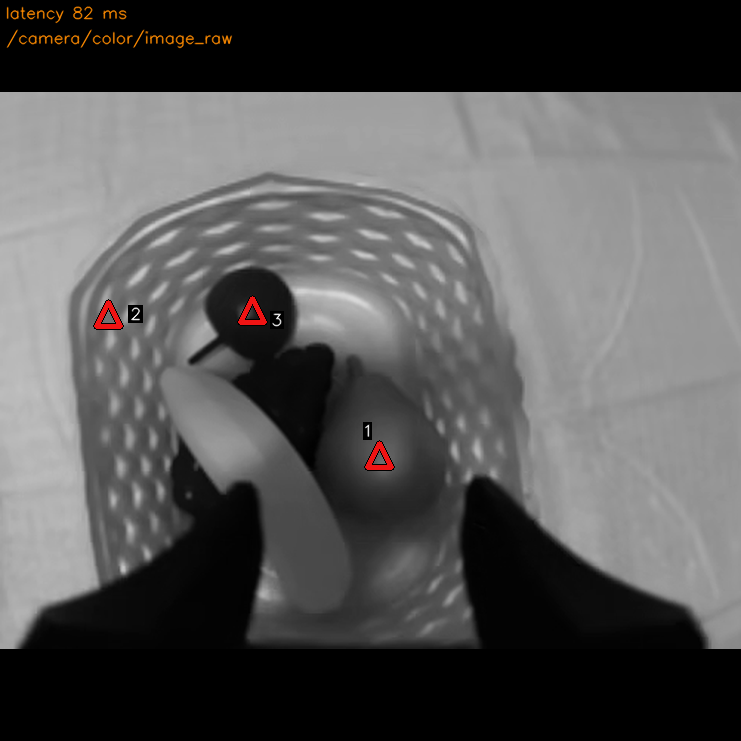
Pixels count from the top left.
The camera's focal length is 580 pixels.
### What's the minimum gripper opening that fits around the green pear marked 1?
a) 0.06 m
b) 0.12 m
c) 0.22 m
a) 0.06 m

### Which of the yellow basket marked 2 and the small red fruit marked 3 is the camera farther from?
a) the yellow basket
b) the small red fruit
b) the small red fruit

